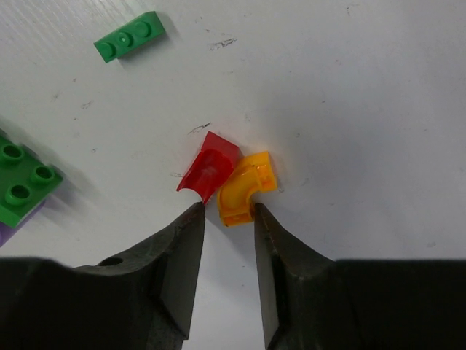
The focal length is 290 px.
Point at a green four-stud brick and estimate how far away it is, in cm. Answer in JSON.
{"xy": [22, 182], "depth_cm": 13.1}
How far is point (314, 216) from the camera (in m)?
0.149
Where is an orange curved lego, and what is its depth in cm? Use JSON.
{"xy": [247, 186], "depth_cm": 13.3}
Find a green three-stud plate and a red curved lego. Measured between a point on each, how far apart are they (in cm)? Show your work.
Green three-stud plate: pixel (129, 36), depth ≈ 10.0 cm
Red curved lego: pixel (210, 169), depth ≈ 12.8 cm
Gap in the image plane ≈ 5.3 cm
Depth gap = 12.8 - 10.0 = 2.8 cm
Total distance = √(gap in the image plane² + depth gap²) = √(5.3² + 2.8²) = 6.0 cm
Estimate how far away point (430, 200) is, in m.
0.137
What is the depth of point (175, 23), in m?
0.105
